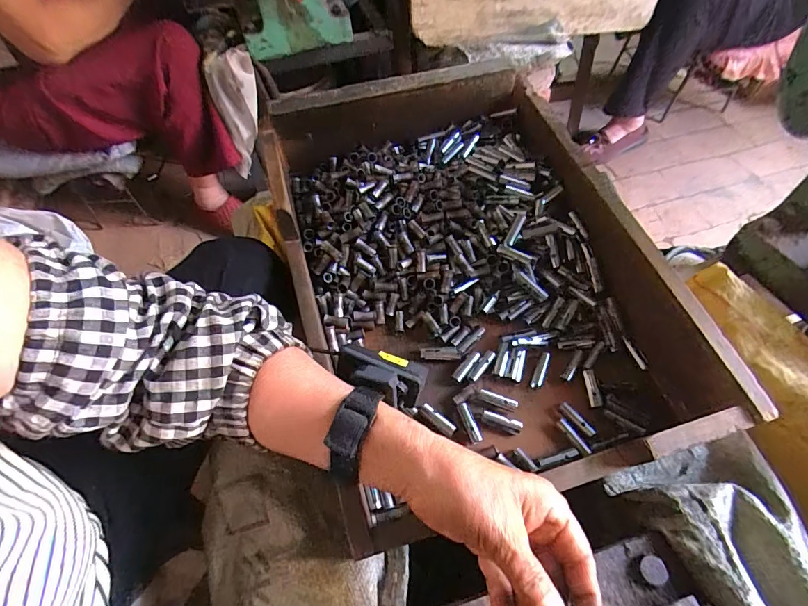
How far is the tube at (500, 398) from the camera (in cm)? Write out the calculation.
Opposite edges: (478, 393), (517, 407)
Actual size ≈ 4.0 cm
Size in pixels = sqrt((517 - 478)^2 + (407 - 393)^2) = 41 px
Focal length ≈ 410 px
Distance from the camera = focal length * actual size / size in pixels = 410 * 4.0 / 41 = 40.0 cm
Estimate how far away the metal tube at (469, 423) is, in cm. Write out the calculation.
Opposite edges: (460, 403), (478, 443)
Actual size ≈ 4.2 cm
Size in pixels = sqrt((478 - 460)^2 + (443 - 403)^2) = 44 px
Distance from the camera = focal length * actual size / size in pixels = 410 * 4.2 / 44 = 39.1 cm
